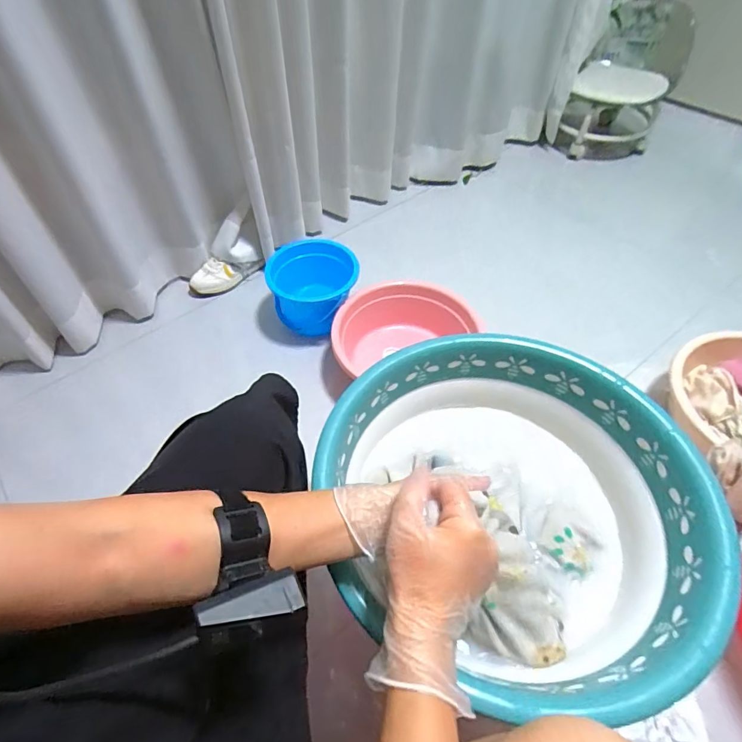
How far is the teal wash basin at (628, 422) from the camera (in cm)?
48.2
